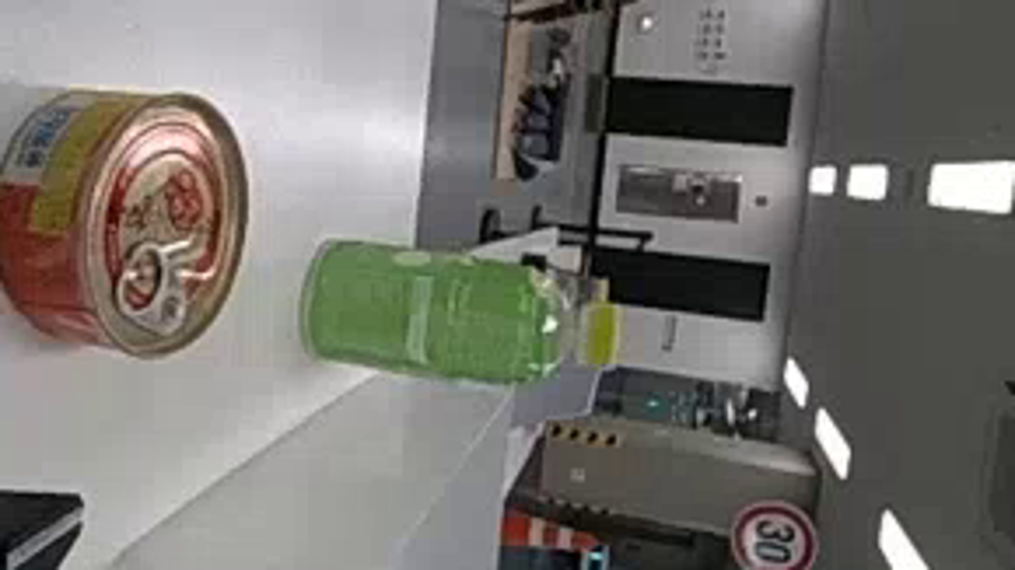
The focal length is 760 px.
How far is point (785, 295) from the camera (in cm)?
1026.1
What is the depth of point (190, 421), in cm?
29.7
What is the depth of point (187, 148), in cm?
22.0
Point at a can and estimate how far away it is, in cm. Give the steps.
Position in the image: (117, 225)
Edge pixels: (108, 346), (123, 91)
Size in pixels = √((123 - 108)² + (346 - 91)²) = 255 px
Actual size ≈ 6.9 cm
Depth = focal length · actual size / size in pixels = 760 · 6.9 / 255 = 20.6 cm
